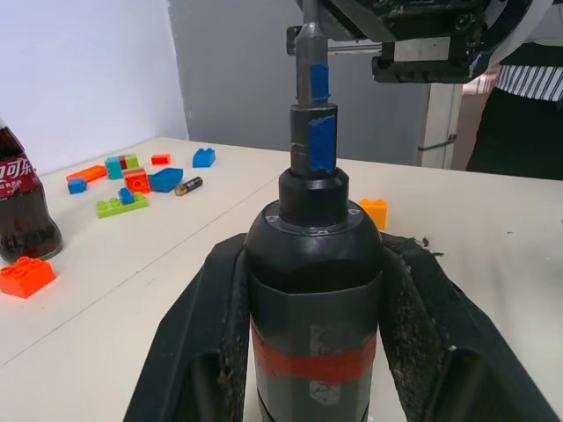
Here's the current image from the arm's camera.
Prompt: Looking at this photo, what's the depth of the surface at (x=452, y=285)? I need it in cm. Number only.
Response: 6.9

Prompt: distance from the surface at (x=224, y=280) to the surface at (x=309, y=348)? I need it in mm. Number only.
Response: 26

